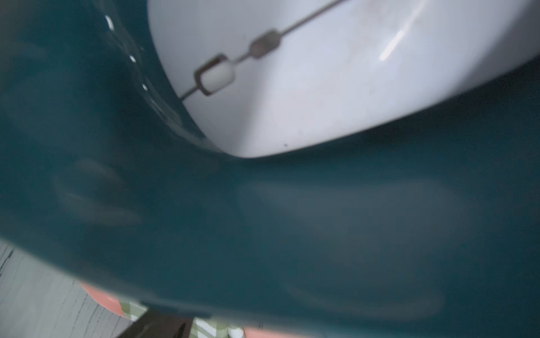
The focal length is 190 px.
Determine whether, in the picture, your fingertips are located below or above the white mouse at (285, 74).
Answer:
below
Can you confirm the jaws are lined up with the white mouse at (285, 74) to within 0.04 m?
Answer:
nope
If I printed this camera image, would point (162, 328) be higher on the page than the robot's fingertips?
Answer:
nope
